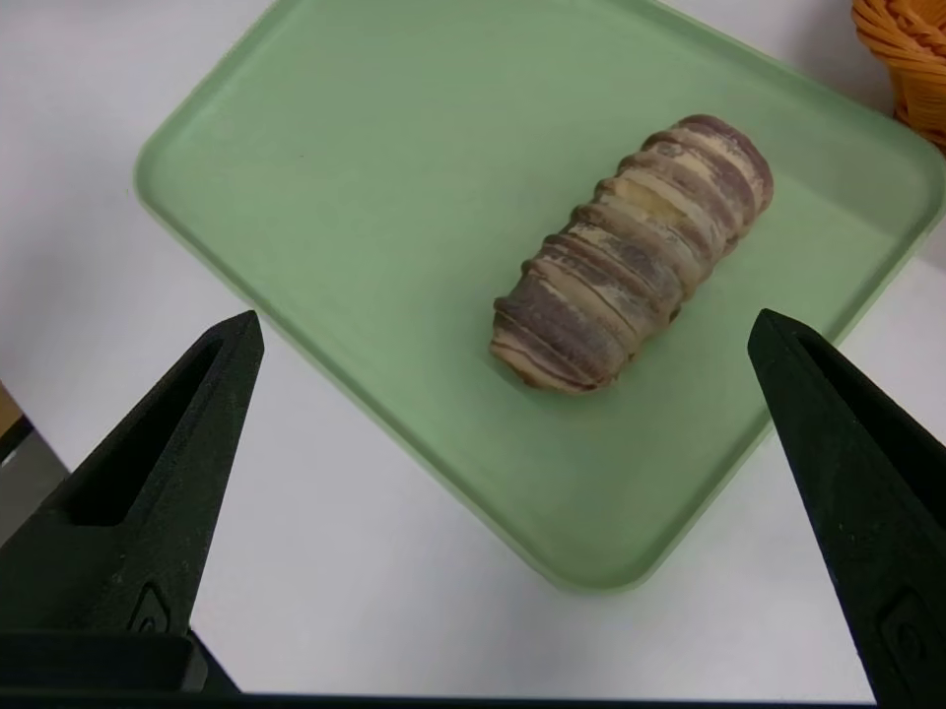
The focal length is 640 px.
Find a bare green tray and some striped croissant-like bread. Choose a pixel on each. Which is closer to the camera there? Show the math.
Bare green tray: at (392, 141), depth ≈ 37.0 cm
Striped croissant-like bread: at (616, 272), depth ≈ 27.4 cm
Compare the depths: 27.4 < 37.0
Answer: striped croissant-like bread
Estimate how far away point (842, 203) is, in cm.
30.3
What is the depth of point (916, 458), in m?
0.085
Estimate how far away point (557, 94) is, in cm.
35.3
